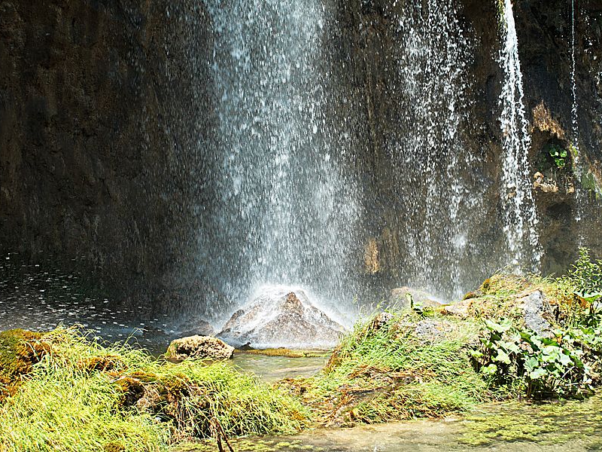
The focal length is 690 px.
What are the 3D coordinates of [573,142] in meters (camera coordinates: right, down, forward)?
(4.86, -1.49, 12.25)

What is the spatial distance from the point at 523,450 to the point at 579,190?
9.99m

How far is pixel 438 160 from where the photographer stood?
1294cm

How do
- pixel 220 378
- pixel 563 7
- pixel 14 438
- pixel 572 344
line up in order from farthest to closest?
pixel 563 7, pixel 572 344, pixel 220 378, pixel 14 438

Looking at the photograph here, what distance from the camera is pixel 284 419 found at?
12.4ft

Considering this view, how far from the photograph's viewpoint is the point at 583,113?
40.1 feet

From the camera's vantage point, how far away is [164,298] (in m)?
13.3

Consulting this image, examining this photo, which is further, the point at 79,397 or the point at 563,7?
the point at 563,7

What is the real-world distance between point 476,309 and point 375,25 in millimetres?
8475

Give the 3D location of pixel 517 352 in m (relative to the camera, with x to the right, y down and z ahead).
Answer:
(1.41, 0.82, 4.46)

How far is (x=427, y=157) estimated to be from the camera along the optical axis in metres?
13.0

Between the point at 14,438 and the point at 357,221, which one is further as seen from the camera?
the point at 357,221

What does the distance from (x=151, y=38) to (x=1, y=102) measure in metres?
2.87

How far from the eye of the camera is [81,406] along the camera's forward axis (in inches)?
129

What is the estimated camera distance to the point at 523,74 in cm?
1227

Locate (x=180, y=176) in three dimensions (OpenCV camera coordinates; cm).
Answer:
(-235, -96, 1358)

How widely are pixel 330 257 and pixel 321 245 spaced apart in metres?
0.28

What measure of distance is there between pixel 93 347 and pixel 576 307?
3783 mm

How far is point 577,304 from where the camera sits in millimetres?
5630

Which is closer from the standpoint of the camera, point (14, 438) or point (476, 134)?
point (14, 438)

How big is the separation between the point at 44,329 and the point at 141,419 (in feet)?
24.8

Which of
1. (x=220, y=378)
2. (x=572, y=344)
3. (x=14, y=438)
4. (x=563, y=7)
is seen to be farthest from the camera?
(x=563, y=7)

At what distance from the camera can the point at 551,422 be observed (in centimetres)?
377
